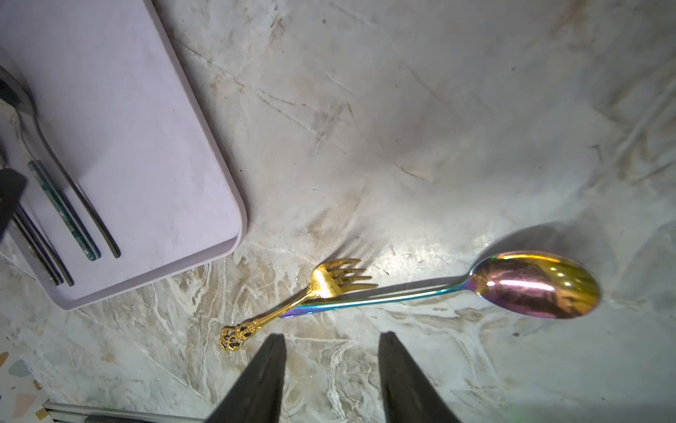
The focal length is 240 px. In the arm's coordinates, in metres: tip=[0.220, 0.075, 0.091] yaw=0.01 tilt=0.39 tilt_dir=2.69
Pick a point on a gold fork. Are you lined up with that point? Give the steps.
Gold fork: pixel (332, 278)
Where the gripper would land: (375, 255)
Error right in the image ≈ -0.031 m
Error up in the image ≈ -0.022 m
Image right, in the arm's axes = (cos(yaw), sin(yaw)) = (cos(0.01), sin(0.01)) = (1.000, 0.010)
Image up, in the arm's axes = (-sin(yaw), cos(yaw)) = (-0.010, 1.000)
Move = error right * image right + error up * image up = -0.031 * (1.000, 0.010) + (-0.022) * (-0.010, 1.000) = (-0.031, -0.022) m
Goal = tip + move = (0.220, 0.075) + (-0.031, -0.022) = (0.189, 0.053) m
Distance to move = sqrt((-0.031)^2 + (-0.022)^2) = 0.038 m
Lined up (within 0.02 m)? 0.038 >= 0.02, so no
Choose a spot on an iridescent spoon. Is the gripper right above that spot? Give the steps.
Iridescent spoon: pixel (536, 284)
Where the gripper would land: (375, 255)
Error right in the image ≈ 0.086 m
Error up in the image ≈ 0.009 m (as if seen from straight overhead; perspective puts the point's pixel below the landing spot)
Image right, in the arm's axes = (cos(yaw), sin(yaw)) = (cos(0.01), sin(0.01)) = (1.000, 0.010)
Image up, in the arm's axes = (-sin(yaw), cos(yaw)) = (-0.010, 1.000)
Move = error right * image right + error up * image up = 0.086 * (1.000, 0.010) + 0.009 * (-0.010, 1.000) = (0.086, 0.010) m
Goal = tip + move = (0.220, 0.075) + (0.086, 0.010) = (0.306, 0.085) m
Distance to move = sqrt(0.086^2 + 0.010^2) = 0.087 m
Lined up (within 0.02 m)? 0.087 >= 0.02, so no
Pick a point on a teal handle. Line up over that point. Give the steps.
Teal handle: pixel (60, 201)
Where the gripper would land: (375, 255)
Error right in the image ≈ -0.346 m
Error up in the image ≈ 0.006 m
Image right, in the arm's axes = (cos(yaw), sin(yaw)) = (cos(0.01), sin(0.01)) = (1.000, 0.010)
Image up, in the arm's axes = (-sin(yaw), cos(yaw)) = (-0.010, 1.000)
Move = error right * image right + error up * image up = -0.346 * (1.000, 0.010) + 0.006 * (-0.010, 1.000) = (-0.346, 0.003) m
Goal = tip + move = (0.220, 0.075) + (-0.346, 0.003) = (-0.126, 0.078) m
Distance to move = sqrt((-0.346)^2 + 0.003^2) = 0.346 m
Lined up already (within 0.02 m)? 0.346 >= 0.02, so no
